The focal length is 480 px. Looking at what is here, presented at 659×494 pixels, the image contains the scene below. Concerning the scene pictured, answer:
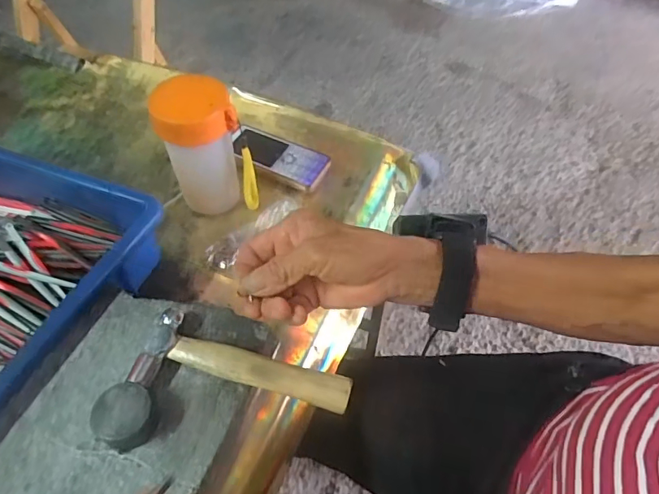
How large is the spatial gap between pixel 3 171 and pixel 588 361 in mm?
569

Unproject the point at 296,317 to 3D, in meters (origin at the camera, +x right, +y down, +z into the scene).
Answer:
(-0.022, 0.046, 0.312)

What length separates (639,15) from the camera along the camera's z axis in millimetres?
1955

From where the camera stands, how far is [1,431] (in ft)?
1.035

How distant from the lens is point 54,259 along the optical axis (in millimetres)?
410

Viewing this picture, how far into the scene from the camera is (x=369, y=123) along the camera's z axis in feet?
4.799

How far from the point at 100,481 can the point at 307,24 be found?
1.615 m

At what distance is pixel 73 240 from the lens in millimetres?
428

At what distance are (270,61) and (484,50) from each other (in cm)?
80.8

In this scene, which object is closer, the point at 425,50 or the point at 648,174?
the point at 648,174

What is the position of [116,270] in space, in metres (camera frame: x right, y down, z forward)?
(-0.178, 0.019, 0.398)

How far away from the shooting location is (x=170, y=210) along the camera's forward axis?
500 millimetres

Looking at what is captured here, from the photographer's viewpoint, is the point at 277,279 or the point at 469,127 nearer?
the point at 277,279

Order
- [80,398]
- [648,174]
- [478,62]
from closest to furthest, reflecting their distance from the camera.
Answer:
[80,398] → [648,174] → [478,62]

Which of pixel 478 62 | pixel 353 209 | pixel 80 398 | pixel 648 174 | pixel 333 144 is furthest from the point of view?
pixel 478 62

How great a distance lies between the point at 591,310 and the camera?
31.8 cm

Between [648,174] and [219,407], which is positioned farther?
[648,174]

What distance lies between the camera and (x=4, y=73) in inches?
25.67

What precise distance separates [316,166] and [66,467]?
36.2cm

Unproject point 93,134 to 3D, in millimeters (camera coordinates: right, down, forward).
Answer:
(-283, -135, 572)

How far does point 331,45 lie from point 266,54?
0.781ft

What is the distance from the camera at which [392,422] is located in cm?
42.5

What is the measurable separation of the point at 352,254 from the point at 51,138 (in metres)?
0.445
